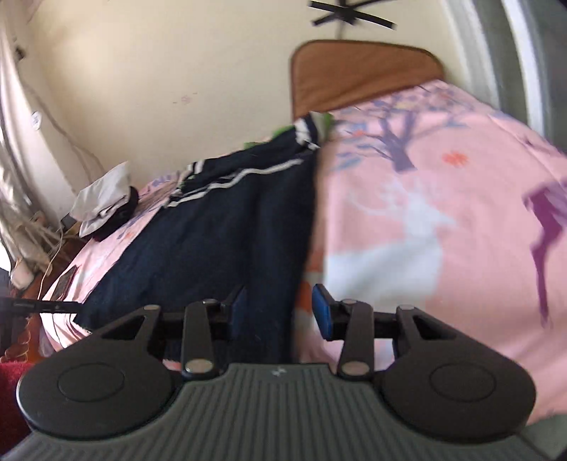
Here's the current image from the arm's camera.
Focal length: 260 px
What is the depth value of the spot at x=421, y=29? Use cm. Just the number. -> 37.6
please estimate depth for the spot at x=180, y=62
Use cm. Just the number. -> 55.6
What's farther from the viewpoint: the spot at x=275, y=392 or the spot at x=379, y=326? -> spot at x=379, y=326
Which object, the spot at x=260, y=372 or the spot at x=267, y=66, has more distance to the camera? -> spot at x=267, y=66
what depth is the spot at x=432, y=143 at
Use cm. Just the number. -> 29.9
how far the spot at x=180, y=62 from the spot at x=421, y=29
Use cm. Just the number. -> 58.8
